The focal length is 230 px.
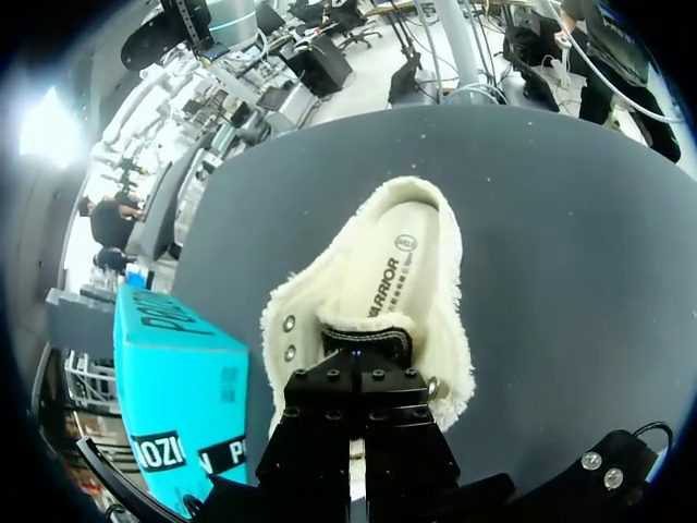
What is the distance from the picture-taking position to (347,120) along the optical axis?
28.0 cm

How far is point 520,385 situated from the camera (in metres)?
0.12

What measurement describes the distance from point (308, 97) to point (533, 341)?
2.21 metres

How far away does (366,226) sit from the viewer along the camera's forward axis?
0.16 meters

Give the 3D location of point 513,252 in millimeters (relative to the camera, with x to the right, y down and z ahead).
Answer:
(121, -12, 146)

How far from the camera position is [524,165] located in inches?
6.01

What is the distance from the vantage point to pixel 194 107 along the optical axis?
6.703 feet

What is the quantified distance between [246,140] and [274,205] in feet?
7.20

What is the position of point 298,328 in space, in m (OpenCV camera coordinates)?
(-0.030, 0.032, 0.117)

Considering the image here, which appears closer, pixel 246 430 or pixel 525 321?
pixel 525 321

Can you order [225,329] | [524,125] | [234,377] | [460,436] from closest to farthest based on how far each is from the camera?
[460,436] < [524,125] < [234,377] < [225,329]

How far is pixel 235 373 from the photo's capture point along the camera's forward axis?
0.734 feet

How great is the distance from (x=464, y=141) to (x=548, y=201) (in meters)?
0.10

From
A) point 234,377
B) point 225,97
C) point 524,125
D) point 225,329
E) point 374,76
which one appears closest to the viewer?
point 524,125

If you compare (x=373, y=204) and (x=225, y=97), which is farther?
(x=225, y=97)

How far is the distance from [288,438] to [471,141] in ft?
0.86

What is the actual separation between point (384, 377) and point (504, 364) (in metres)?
0.11

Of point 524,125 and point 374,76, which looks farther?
point 374,76

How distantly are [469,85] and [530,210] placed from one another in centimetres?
85.7

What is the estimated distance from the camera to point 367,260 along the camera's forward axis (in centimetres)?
16.2

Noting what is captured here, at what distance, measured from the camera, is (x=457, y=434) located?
12.9 centimetres

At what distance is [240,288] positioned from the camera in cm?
28.8

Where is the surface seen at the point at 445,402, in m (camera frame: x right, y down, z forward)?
(0.043, 0.063, 0.089)
